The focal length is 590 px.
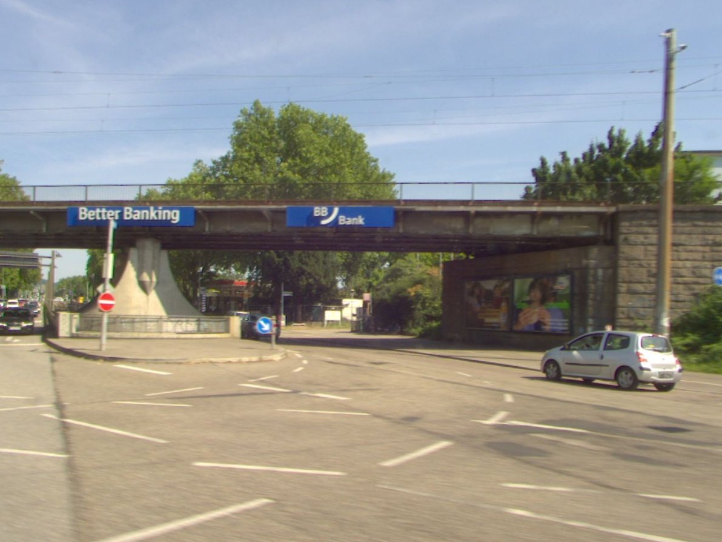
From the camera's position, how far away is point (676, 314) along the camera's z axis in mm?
25911

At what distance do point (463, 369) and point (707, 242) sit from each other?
13739 mm

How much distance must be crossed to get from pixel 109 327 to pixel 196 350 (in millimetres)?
8199

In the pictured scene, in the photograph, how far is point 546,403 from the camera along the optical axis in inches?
439

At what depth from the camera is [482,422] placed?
27.9 feet

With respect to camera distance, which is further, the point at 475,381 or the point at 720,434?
the point at 475,381

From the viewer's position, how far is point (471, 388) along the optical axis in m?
13.4

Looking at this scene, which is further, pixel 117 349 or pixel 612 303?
pixel 612 303

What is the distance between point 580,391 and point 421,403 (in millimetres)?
5500

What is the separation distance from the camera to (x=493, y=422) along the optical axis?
8.46 meters

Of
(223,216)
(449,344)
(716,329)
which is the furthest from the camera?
(449,344)

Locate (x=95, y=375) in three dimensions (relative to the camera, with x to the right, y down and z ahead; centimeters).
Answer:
(-614, 232, 1333)

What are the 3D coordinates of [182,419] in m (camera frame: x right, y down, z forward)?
(-2.50, 2.00, 8.11)

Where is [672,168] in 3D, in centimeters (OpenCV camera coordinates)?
(1104, -347, 2209)

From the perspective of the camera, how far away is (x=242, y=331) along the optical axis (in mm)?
33772

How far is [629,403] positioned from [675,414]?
149 cm

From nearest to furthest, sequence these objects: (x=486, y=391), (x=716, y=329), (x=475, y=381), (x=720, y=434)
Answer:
1. (x=720, y=434)
2. (x=486, y=391)
3. (x=475, y=381)
4. (x=716, y=329)

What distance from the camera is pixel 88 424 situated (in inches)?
298

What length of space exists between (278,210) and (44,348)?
11.9 metres

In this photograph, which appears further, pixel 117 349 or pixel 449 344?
pixel 449 344

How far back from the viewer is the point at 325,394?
35.7ft

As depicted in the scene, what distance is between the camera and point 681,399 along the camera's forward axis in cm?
1346

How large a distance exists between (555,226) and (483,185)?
12.6 ft
